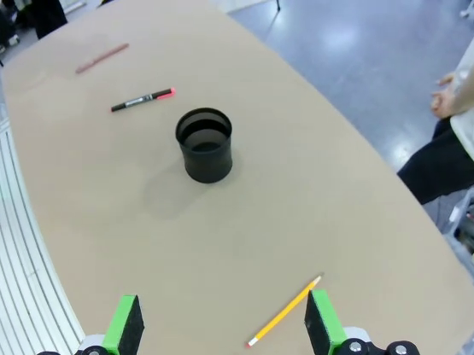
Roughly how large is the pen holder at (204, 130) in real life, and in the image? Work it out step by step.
Physical size ≈ 12.1 cm
Opposite edges: (204, 108), (204, 183)
Size in the image = 183 - 108 = 75 px
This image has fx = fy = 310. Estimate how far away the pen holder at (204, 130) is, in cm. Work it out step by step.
Distance = focal length · physical size / size in the image = 310 · 12.1 / 75 = 50.0 cm
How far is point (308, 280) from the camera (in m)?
0.454
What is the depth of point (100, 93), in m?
0.607
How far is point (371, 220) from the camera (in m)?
0.481
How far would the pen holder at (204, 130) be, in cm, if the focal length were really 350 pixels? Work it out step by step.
Distance = focal length · physical size / size in the image = 350 · 12.1 / 75 = 56.5 cm
